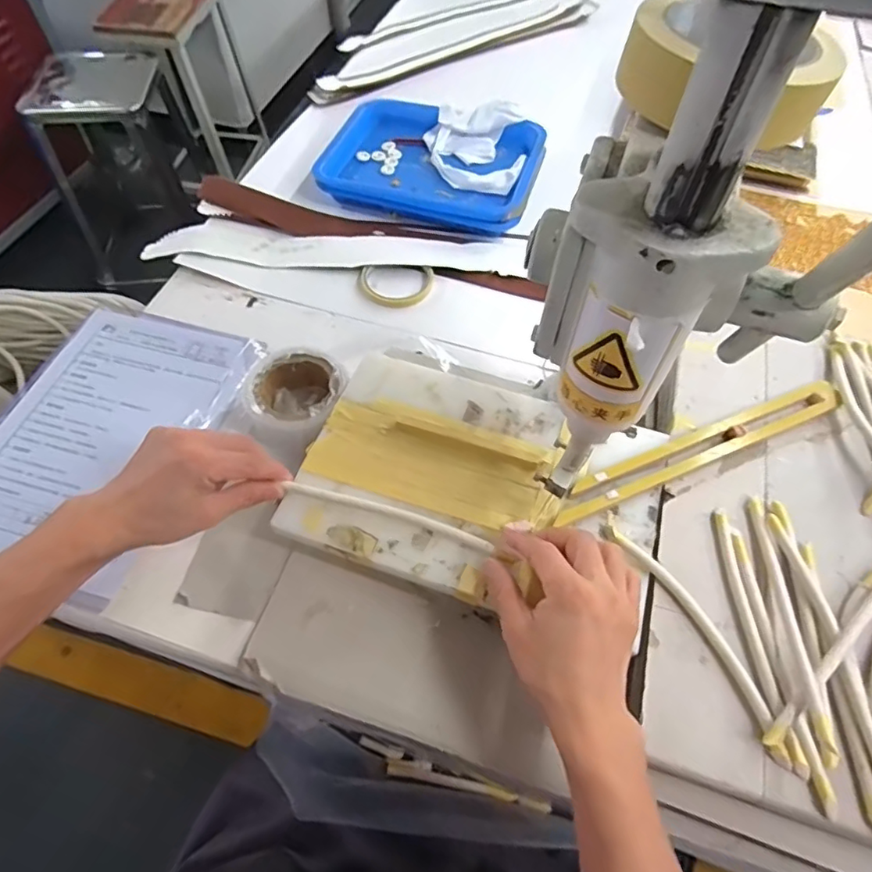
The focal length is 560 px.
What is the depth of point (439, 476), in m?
0.48
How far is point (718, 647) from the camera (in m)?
0.40
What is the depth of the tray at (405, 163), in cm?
78.0
